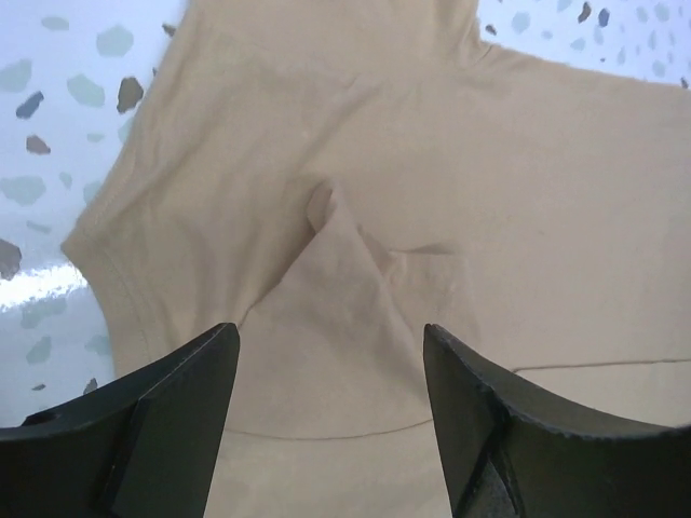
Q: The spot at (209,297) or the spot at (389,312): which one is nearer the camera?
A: the spot at (209,297)
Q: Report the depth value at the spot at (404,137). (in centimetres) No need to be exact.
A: 29 cm
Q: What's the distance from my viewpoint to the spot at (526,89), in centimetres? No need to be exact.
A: 32 cm
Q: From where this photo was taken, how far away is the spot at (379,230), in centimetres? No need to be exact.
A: 28 cm
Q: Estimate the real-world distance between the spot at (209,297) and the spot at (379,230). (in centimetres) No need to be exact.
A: 12 cm
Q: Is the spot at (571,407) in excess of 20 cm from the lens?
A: no
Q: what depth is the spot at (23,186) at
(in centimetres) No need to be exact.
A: 21 cm
